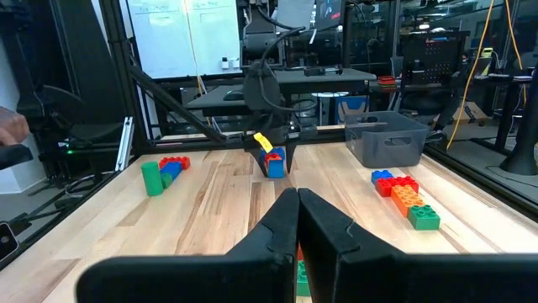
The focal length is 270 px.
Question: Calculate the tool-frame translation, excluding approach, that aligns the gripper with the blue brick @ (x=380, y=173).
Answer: 18.9 centimeters right, 16.3 centimeters down

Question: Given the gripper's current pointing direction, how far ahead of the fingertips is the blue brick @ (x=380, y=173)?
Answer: 37.5 centimeters

